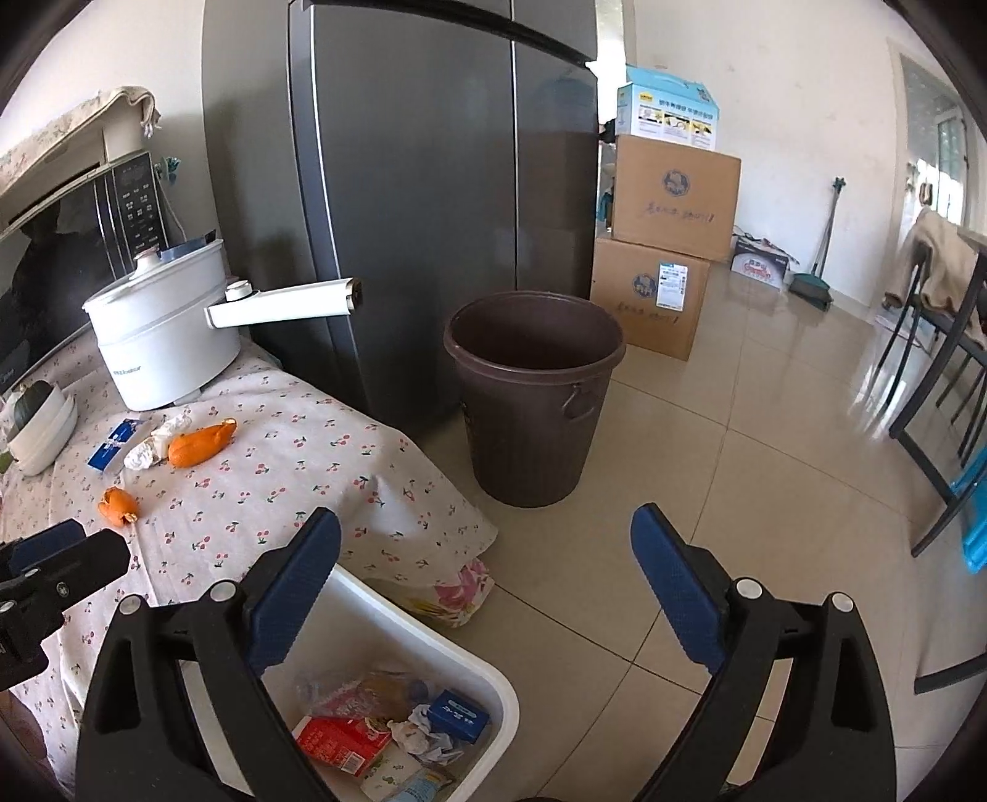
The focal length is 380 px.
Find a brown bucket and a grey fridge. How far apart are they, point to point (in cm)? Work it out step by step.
Brown bucket: pixel (534, 395), depth ≈ 44.9 cm
Grey fridge: pixel (420, 186), depth ≈ 48.6 cm
Difference across the image ≈ 34.8 cm
Depth difference = 48.6 − 44.9 = 3.7 cm
Total distance = √(difference across the image² + depth difference²) = √(34.8² + 3.7²) = 35.0 cm
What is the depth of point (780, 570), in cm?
47.0
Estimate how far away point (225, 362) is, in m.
0.425
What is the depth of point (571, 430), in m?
0.508
